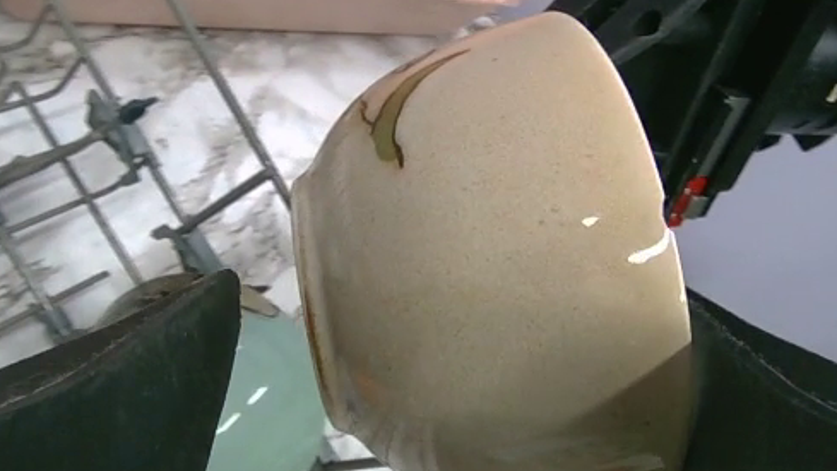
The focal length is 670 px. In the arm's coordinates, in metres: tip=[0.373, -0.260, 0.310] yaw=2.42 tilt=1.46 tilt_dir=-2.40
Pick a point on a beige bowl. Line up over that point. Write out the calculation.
Beige bowl: at (495, 310)
Spot straight below the gripper: (46, 461)
Error right in the picture ≈ -0.015 m (measured parallel to the ground, though from here the point appears right of the landing spot)
Error up in the picture ≈ -0.018 m (measured parallel to the ground, though from here the point appears above the landing spot)
Picture right, in the arm's axes = (cos(yaw), sin(yaw)) = (cos(2.42), sin(2.42)) = (-0.751, 0.661)
Picture up, in the arm's axes = (-sin(yaw), cos(yaw)) = (-0.661, -0.751)
Move = error right × picture right + error up × picture up = -0.015 × (-0.751, 0.661) + (-0.018) × (-0.661, -0.751) = (0.023, 0.004) m
Target = tip + move = (0.373, -0.260) + (0.023, 0.004) = (0.396, -0.256) m
Distance to move = √(0.023² + 0.004²) = 0.023 m
Lined up already (within 0.02 m)? 0.023 ≥ 0.02, so no
